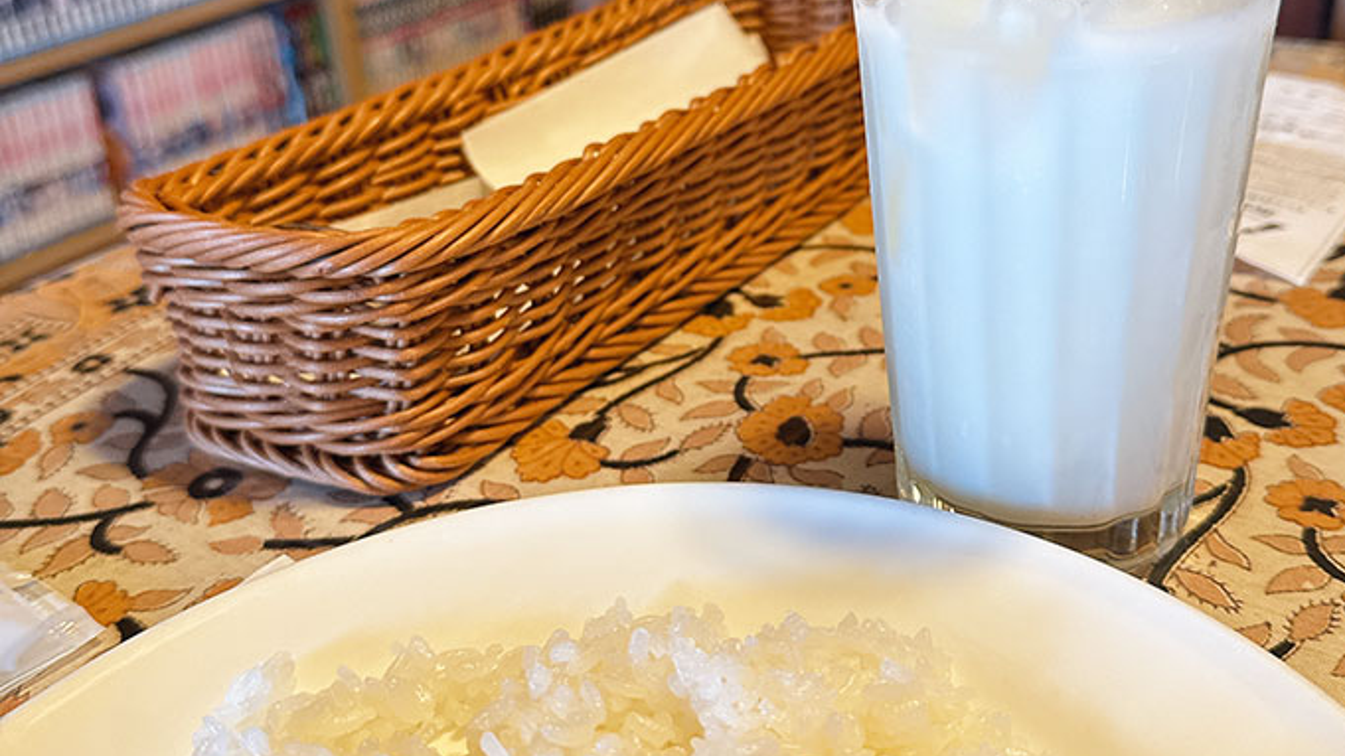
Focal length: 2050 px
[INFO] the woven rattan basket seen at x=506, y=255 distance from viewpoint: 17in
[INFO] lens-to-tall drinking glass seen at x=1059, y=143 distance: 15in
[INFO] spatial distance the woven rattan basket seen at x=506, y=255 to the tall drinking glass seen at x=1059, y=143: 5in
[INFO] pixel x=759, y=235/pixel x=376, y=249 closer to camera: Pixel x=376, y=249
